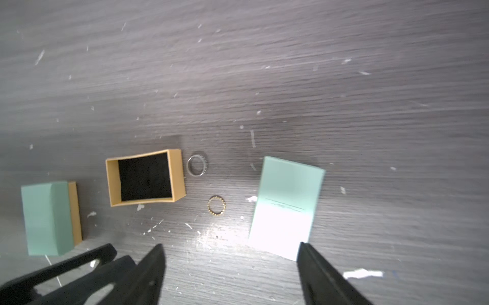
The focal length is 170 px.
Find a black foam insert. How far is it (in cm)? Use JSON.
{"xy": [145, 172], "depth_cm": 19.9}
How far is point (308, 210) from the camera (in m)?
0.146
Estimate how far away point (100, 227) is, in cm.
22.4
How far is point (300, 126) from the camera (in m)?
0.162
